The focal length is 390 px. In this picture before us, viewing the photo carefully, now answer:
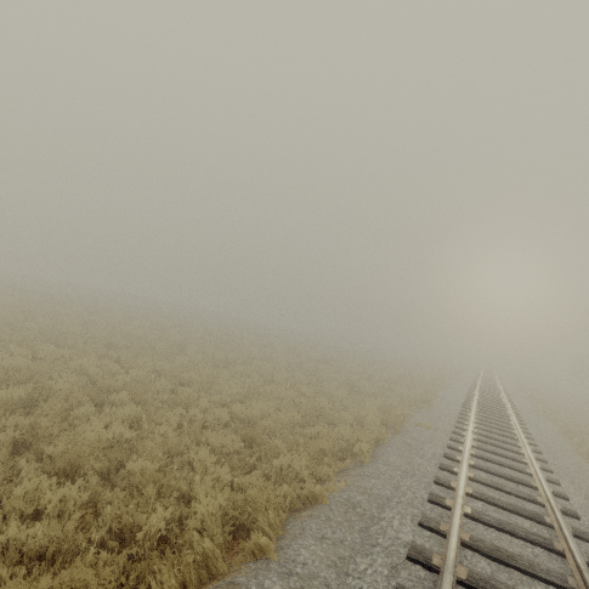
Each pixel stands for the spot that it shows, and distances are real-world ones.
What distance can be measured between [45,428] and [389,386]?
19159mm

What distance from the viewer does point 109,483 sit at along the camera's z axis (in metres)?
6.18

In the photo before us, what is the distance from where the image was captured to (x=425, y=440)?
11.9 m

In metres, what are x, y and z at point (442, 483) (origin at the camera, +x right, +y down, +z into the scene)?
(2.86, 3.74, 7.97)

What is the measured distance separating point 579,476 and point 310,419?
7.83 metres

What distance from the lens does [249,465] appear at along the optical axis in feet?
25.6

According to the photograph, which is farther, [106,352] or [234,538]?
[106,352]

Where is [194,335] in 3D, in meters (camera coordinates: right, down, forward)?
(-6.54, 2.76, 24.72)

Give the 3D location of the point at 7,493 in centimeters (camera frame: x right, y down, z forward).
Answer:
(-357, 249, 459)

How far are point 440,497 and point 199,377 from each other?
9192 mm

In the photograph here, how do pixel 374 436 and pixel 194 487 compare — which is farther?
pixel 374 436

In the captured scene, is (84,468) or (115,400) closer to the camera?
(84,468)

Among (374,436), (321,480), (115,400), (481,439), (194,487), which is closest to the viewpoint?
(194,487)

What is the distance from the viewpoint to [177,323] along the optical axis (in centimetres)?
2971

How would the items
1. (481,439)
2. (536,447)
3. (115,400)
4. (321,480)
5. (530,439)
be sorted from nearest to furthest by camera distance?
(321,480)
(115,400)
(481,439)
(536,447)
(530,439)

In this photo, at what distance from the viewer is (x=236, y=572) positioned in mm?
4488

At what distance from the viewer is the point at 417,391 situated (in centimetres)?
2138

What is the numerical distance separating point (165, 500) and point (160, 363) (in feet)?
31.6

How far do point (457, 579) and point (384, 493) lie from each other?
249cm

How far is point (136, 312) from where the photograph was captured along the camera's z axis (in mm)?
32714

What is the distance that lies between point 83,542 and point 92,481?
1.07 metres
